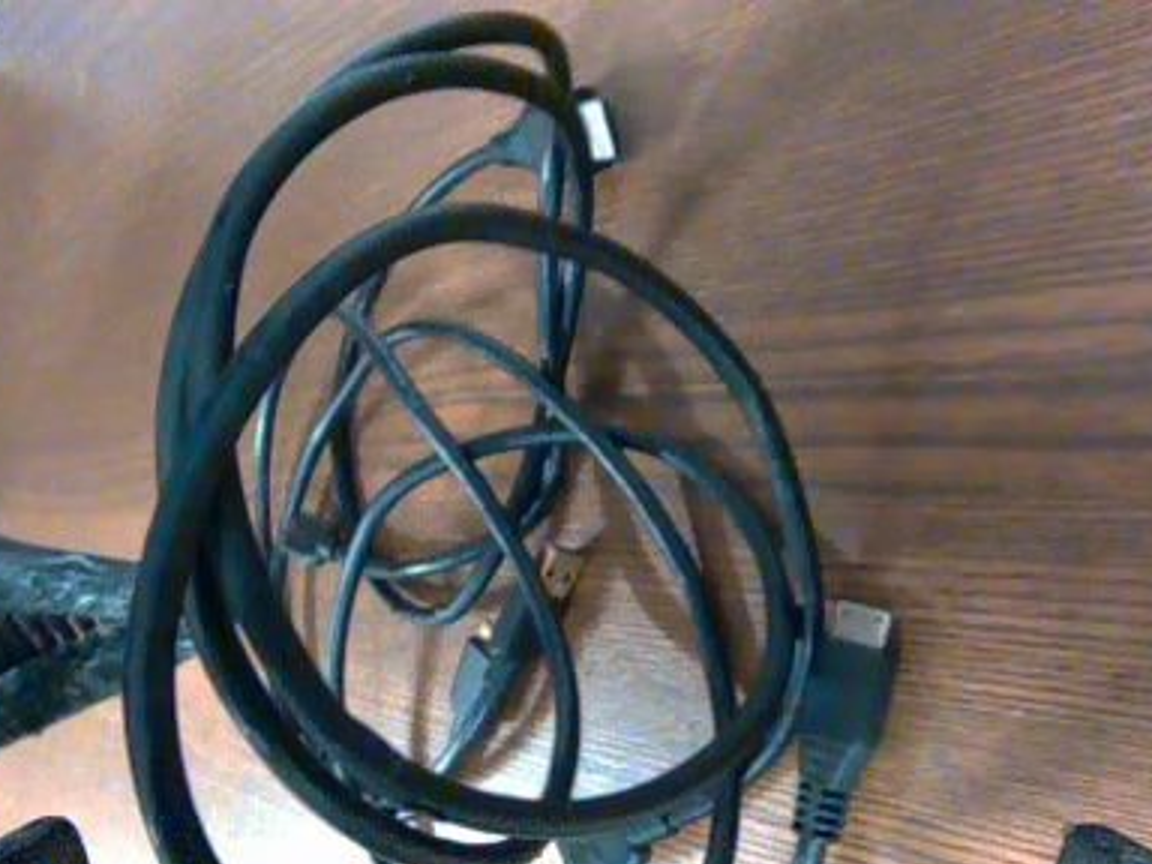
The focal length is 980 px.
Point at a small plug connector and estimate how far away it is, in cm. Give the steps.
Position in the image: (856, 661)
Edges: (812, 833), (869, 606)
Span in the image = sqrt((869 - 812)**2 + (833 - 606)**2) = 234 px
True span ~ 4.4 cm
Depth = focal length * true span / span in the image = 980 * 4.4 / 234 = 18.4 cm
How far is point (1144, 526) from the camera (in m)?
0.156
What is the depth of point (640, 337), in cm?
24.0
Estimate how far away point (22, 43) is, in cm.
71.6
